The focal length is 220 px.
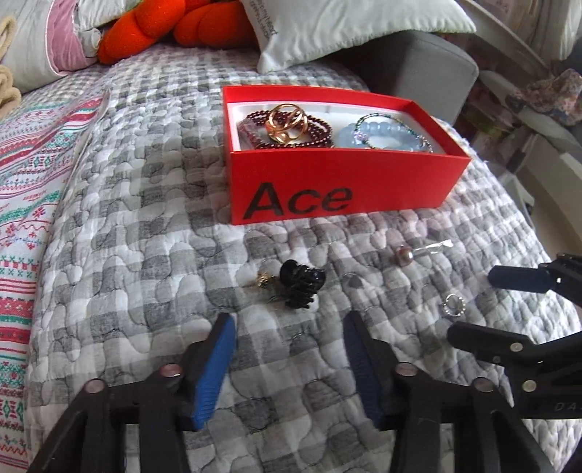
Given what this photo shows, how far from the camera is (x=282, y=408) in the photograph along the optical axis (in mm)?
108

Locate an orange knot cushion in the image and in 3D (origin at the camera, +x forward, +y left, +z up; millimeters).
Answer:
(174, 28), at (448, 285, 524)

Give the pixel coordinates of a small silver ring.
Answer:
[454,305]

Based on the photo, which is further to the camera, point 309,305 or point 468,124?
point 468,124

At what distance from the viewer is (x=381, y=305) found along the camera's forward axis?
0.151 meters

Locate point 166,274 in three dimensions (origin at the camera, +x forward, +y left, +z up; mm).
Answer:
(141, 72, -17)

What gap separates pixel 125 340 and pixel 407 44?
488 millimetres

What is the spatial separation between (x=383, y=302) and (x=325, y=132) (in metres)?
0.124

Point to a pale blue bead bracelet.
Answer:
(378, 136)

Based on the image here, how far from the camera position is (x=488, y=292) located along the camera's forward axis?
0.544 feet

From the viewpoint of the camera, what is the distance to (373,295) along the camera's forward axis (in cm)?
15.4

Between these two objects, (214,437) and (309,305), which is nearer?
(214,437)

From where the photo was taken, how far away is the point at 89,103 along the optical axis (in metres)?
0.280

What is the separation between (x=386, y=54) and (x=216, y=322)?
466mm

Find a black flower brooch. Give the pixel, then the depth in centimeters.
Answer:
[301,286], 13.4 centimeters

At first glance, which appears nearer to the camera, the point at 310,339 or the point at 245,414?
the point at 245,414

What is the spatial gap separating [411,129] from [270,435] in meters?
0.236

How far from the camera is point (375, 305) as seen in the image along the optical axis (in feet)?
0.493

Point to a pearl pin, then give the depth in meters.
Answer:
(404, 252), 0.167 meters

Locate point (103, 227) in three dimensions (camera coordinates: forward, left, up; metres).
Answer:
(0.152, 0.130, 0.012)

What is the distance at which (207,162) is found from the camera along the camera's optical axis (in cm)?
20.3

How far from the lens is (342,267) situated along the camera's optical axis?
0.163 m
